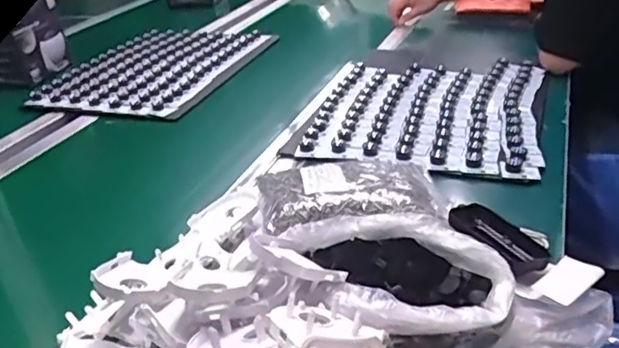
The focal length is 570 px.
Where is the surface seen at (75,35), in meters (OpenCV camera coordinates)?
(-0.532, -0.315, 1.304)

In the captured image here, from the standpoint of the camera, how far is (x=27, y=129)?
39.37 inches

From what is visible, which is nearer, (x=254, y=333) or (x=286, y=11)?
(x=254, y=333)

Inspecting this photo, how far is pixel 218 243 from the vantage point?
0.652 m

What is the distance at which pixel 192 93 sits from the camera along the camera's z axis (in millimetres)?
1066

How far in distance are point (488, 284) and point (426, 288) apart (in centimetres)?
6.2

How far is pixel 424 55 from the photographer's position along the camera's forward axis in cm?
133.3

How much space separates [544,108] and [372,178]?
0.368 meters

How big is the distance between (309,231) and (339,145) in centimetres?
28.8

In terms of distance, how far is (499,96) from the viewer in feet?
2.995

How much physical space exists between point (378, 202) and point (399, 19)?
85.0 centimetres

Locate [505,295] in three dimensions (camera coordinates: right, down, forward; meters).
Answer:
(0.159, 0.098, 0.466)

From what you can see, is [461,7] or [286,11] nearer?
[461,7]

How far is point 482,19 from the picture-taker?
1.249 meters

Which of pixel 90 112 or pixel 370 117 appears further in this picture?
pixel 90 112

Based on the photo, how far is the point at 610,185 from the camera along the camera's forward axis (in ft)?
3.484

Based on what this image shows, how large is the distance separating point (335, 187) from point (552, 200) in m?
0.263

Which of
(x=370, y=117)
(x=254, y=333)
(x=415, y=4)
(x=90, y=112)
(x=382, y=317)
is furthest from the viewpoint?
(x=415, y=4)

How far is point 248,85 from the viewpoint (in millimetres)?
1345

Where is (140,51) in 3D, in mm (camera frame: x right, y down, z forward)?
(-368, -268, 1249)

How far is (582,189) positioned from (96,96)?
93.1 cm

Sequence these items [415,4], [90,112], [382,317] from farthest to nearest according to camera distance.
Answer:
[415,4]
[90,112]
[382,317]

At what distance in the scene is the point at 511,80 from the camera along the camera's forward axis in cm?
97.1
